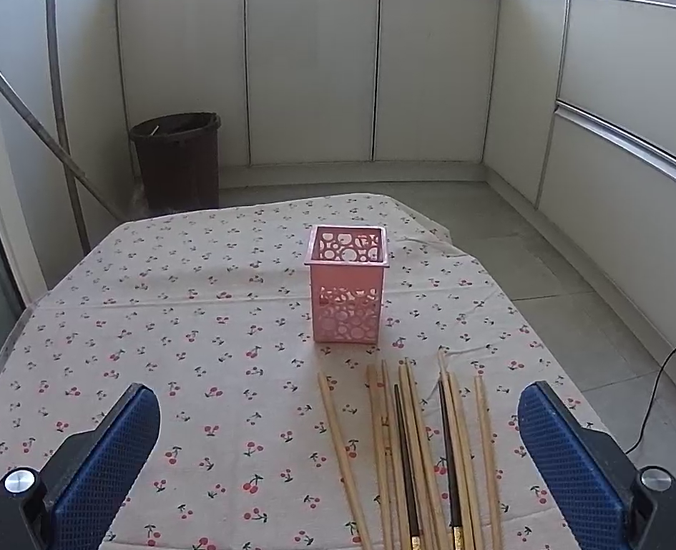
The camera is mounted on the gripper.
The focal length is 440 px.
[INFO] farther item, the point at (89, 343) vs the point at (295, 487): point at (89, 343)
[INFO] the tabletop at (198, 314) depth (metres): 0.49
[INFO] range to the point at (13, 192) (metres): 0.48
[INFO] deeper of the point at (116, 427) and the point at (199, 39): point at (199, 39)
[INFO] further back: the point at (356, 157) or the point at (265, 472): point at (356, 157)
[INFO] point-to-point distance the tabletop at (198, 314)–the point at (265, 472) (metres): 0.22
[INFO] direct distance the point at (356, 157)–the point at (295, 487) (metres): 1.25
[INFO] distance the point at (89, 343) to the point at (116, 427) (metres): 0.42
